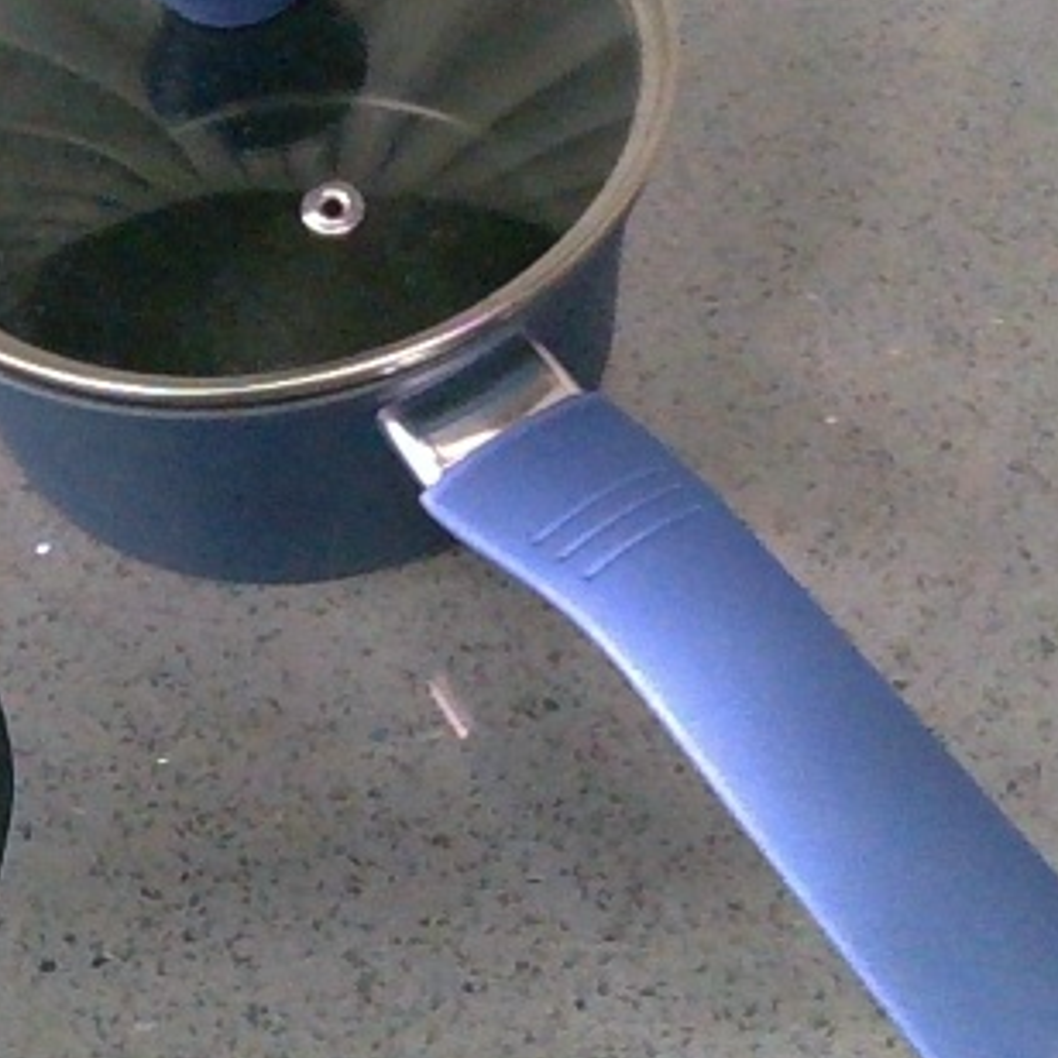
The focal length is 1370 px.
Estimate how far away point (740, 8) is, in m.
0.416
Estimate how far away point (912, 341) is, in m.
0.345
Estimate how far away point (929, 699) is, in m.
0.294
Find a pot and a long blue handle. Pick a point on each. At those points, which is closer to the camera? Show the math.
Pot: at (224, 338), depth ~ 24.4 cm
Long blue handle: at (942, 905), depth ~ 17.9 cm
Depths: 17.9 < 24.4
Closer: long blue handle
